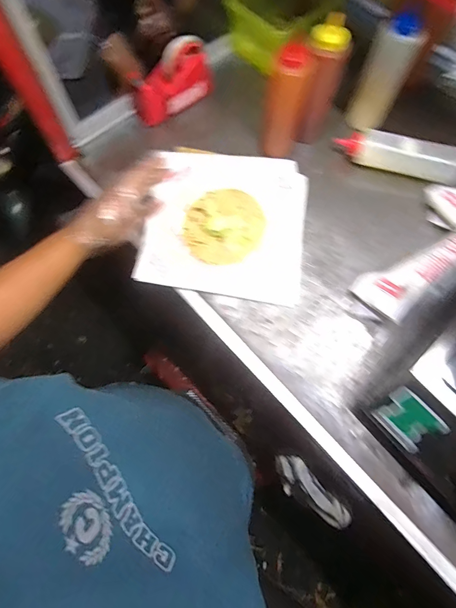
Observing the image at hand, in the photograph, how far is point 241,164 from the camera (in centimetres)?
63.2

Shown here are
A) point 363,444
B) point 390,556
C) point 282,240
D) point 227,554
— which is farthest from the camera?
point 390,556

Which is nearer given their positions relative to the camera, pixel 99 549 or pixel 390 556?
pixel 99 549

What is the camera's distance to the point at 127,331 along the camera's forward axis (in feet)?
3.74

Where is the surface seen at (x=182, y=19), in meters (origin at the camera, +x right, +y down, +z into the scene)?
(-0.182, -1.134, 1.321)

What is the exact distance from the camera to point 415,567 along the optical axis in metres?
1.16

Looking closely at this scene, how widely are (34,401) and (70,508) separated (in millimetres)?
79

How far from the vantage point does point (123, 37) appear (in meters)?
1.10

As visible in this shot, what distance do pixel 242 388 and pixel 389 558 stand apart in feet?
2.80

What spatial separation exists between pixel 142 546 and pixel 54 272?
1.122 feet

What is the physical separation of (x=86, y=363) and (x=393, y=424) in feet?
3.25

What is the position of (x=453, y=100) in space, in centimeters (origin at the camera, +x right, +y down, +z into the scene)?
(43.8, -39.7, 65.3)

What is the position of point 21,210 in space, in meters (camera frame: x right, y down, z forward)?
(-0.770, -0.350, 1.281)

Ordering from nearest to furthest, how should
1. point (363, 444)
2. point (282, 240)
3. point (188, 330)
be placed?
point (363, 444), point (282, 240), point (188, 330)

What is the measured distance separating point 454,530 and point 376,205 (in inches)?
19.26

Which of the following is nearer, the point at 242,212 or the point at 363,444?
the point at 363,444

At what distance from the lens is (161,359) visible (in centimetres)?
104.6

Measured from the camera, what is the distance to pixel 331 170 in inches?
25.27

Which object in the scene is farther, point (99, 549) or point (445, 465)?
point (445, 465)

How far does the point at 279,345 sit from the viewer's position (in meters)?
0.53

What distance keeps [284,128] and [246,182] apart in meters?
0.11

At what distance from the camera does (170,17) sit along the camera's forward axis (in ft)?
4.30

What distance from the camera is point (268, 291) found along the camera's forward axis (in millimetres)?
554
